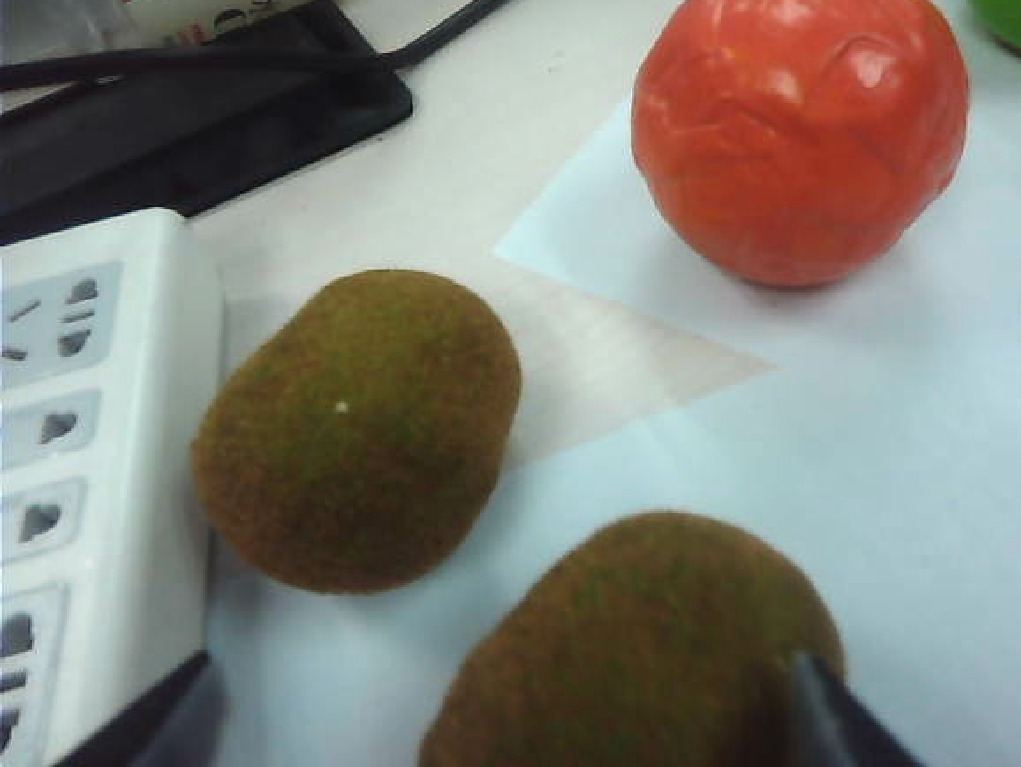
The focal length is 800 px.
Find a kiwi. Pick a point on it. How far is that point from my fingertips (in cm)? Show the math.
Where the fingertips would meet: at (502, 666), depth: about 9.5 cm
Kiwi: at (347, 449), depth: about 14.3 cm
Ahead = object depth - fingertip depth = 14.3 - 9.5 = 4.8 cm
Right of the fingertips: about -3.2 cm
Down from the fingertips: about -1.9 cm
Total distance = sqrt(ahead^2 + right^2 + down^2) = sqrt(4.8^2 + (-3.2)^2 + (-1.9)^2) = 6.1 cm
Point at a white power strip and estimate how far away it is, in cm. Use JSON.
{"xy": [112, 303], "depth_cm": 19.4}
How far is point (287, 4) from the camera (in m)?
0.319
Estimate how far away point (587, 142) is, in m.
0.263
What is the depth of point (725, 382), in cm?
19.9
